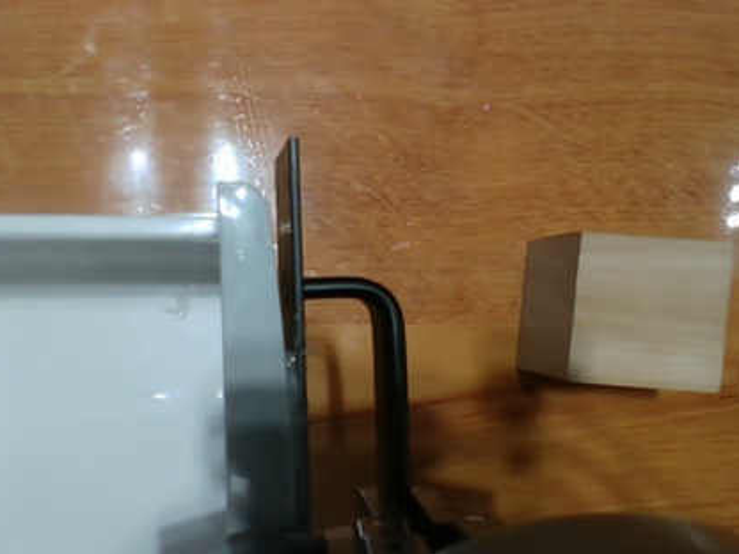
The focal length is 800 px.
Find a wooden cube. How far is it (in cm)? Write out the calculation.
Pixel: (624, 292)
Endpoints: (619, 384), (630, 237)
Size in pixels = √((630 - 619)² + (384 - 237)²) = 147 px
Physical size ≈ 5.7 cm
Distance = focal length · physical size / size in pixels = 800 · 5.7 / 147 = 31.0 cm
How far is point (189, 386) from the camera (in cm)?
26.2
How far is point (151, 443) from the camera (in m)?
0.26
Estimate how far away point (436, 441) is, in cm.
36.7
